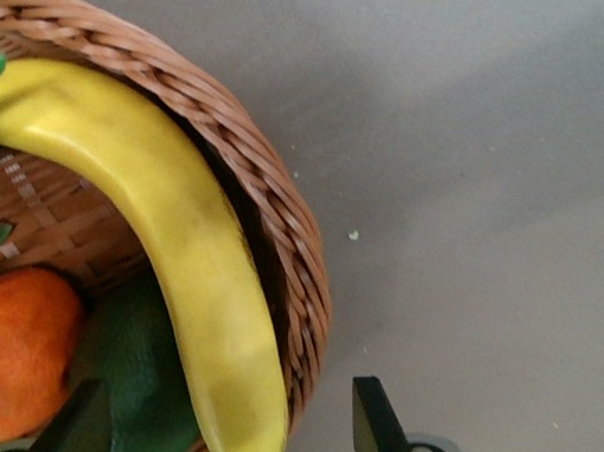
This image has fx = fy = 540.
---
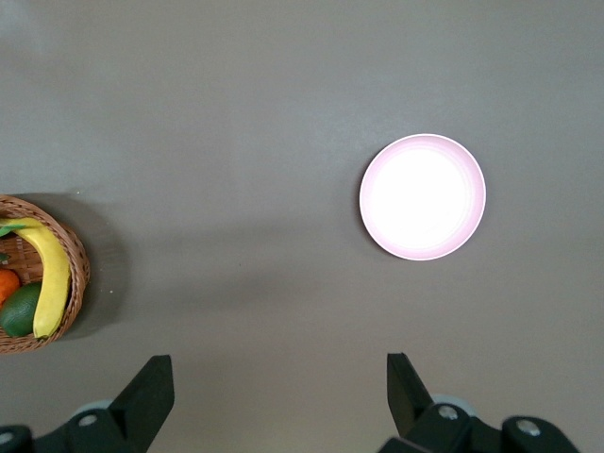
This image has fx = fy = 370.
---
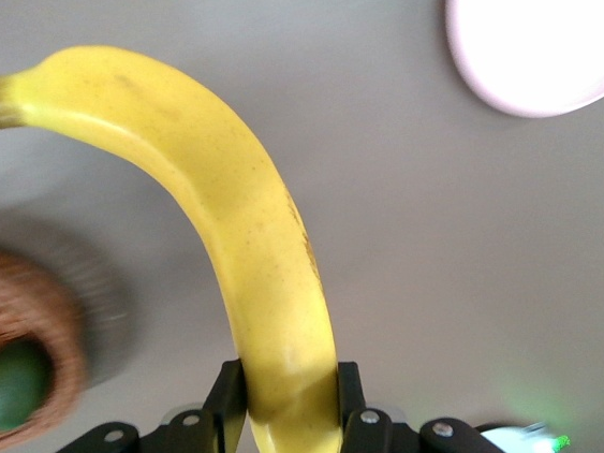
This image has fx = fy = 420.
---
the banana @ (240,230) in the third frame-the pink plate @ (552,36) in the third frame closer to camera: The banana.
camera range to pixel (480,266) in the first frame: 26.6 cm.
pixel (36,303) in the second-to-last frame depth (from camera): 54.1 cm.
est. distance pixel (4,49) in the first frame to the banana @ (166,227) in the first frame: 8.4 cm.
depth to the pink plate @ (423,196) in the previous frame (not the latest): 58.7 cm.
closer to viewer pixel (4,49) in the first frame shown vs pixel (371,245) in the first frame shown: Pixel (4,49) in the first frame shown.
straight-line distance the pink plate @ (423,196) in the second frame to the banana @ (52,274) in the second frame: 57.9 cm.
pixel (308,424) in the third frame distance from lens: 14.1 cm.
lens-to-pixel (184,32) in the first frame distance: 22.7 cm.
